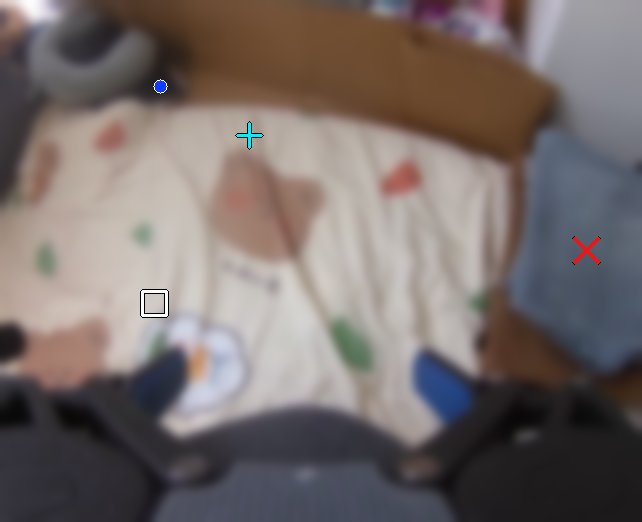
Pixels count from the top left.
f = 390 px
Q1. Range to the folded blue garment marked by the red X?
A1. About 41.6 centimeters

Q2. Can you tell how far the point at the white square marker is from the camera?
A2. About 58.1 centimeters

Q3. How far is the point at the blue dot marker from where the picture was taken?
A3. About 76.8 centimeters

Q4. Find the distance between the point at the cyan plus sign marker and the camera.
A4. About 70.6 centimeters

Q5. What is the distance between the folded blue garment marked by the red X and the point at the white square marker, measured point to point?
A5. About 62.6 centimeters

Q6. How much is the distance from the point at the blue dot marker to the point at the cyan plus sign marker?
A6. About 27.8 centimeters

